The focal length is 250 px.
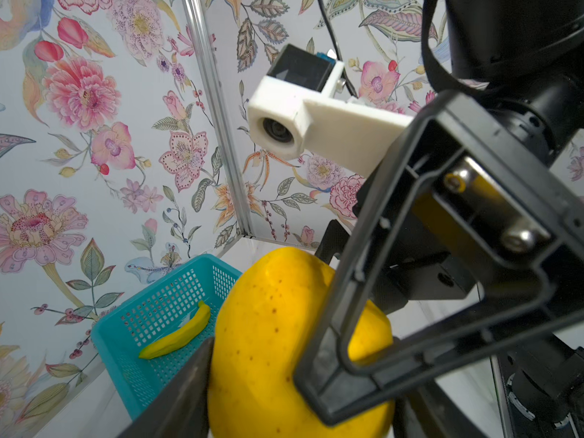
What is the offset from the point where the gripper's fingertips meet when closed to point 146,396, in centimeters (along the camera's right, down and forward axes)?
(-23.8, 22.1, 32.1)

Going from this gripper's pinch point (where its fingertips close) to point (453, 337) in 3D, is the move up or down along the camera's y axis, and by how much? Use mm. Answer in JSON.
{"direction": "up", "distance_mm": 18}

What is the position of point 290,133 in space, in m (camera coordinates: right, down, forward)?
(-0.001, -0.047, 0.142)

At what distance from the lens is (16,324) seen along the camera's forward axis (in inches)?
18.14

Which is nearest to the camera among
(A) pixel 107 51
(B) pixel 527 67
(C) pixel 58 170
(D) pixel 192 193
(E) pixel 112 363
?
(B) pixel 527 67

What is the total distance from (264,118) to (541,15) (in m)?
0.13

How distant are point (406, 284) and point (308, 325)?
97 mm

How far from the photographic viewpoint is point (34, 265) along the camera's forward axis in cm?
47.2

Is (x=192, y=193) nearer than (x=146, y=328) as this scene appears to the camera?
No

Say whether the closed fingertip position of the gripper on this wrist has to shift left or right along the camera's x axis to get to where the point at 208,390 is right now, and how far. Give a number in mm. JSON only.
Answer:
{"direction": "left", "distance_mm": 31}

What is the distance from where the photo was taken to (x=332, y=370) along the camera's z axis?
6.8cm

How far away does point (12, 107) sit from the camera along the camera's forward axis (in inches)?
16.50

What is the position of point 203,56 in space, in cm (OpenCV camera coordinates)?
(-24.5, -42.5, 68.4)

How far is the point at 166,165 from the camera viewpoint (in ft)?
2.18

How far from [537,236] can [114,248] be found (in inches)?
27.79

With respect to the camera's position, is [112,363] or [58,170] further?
[58,170]

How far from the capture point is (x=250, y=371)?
0.07m

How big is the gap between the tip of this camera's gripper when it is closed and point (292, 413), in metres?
0.03

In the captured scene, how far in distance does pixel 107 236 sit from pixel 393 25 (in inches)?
29.30

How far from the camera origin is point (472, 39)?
11.5 cm

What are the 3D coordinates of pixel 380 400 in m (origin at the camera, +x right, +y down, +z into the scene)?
(0.024, 0.045, 0.066)

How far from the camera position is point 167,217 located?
0.69 meters

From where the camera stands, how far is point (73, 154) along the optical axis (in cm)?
49.5

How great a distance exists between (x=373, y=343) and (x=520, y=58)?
0.14 metres

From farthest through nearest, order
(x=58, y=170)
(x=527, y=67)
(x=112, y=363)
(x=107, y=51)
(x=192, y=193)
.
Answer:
(x=192, y=193) > (x=107, y=51) > (x=58, y=170) > (x=112, y=363) > (x=527, y=67)

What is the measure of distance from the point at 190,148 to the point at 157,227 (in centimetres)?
22.5

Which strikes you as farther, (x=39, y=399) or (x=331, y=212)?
(x=331, y=212)
